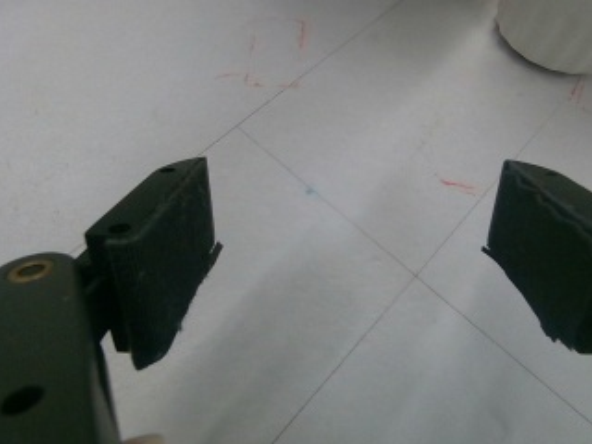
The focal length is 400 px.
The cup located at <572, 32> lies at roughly 15.3cm from the camera.
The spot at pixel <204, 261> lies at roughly 10.6cm from the camera.
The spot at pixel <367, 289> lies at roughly 13.5cm from the camera.
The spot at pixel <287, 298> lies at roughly 13.5cm from the camera.
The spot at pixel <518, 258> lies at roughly 8.8cm from the camera.
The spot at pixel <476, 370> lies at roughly 12.2cm from the camera.
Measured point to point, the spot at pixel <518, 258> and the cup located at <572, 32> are 12.3cm apart.
